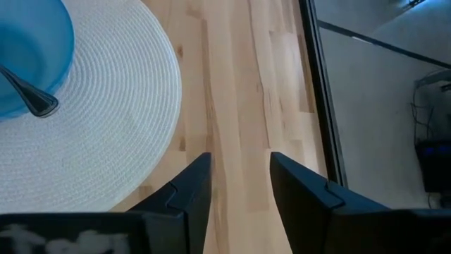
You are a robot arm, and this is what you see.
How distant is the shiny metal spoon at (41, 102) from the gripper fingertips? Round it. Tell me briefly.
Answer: Distance is 19 cm.
